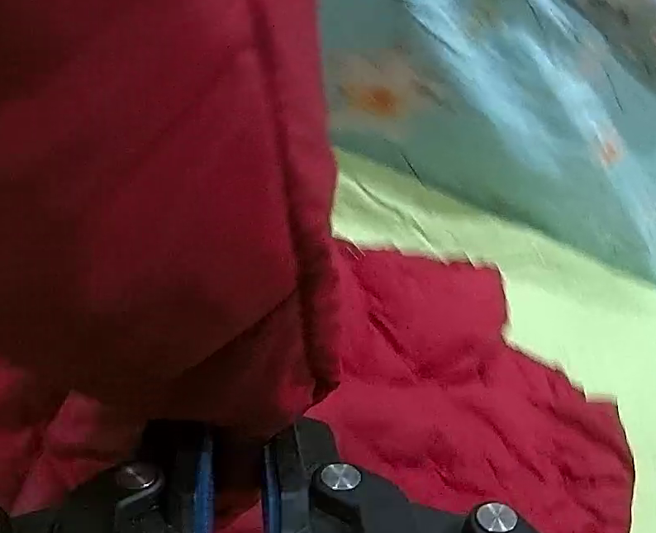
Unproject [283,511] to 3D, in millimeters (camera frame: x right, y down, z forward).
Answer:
(-6, 39, 75)

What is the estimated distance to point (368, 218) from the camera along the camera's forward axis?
1.587 feet

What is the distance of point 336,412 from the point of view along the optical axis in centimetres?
25.3

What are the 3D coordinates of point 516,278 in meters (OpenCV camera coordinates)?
(0.212, 0.015, 0.541)

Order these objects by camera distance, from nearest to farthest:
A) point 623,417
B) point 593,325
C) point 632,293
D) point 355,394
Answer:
point 355,394, point 623,417, point 593,325, point 632,293

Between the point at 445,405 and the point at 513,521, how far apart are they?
22.9 cm

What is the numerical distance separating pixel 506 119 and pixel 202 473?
1.573 feet

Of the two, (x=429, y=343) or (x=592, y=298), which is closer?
(x=429, y=343)

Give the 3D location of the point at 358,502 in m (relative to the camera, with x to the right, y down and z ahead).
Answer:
(0.006, 0.037, 0.075)

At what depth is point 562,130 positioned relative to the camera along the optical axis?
508 millimetres

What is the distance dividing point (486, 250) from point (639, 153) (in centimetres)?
28.7

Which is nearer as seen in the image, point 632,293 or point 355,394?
point 355,394

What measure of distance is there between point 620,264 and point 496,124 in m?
0.336

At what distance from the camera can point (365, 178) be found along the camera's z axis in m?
0.491

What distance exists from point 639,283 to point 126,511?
30.82 inches

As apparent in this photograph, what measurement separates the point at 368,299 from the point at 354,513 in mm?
302

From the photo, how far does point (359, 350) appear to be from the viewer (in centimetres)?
34.5

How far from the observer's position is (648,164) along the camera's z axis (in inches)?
23.42

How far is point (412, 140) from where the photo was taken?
1.591 feet

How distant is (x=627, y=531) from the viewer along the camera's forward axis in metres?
0.293

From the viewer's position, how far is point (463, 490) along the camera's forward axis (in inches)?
10.29

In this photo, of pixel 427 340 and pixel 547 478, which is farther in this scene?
pixel 427 340

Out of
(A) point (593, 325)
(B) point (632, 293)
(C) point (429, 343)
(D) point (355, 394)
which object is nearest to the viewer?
(D) point (355, 394)
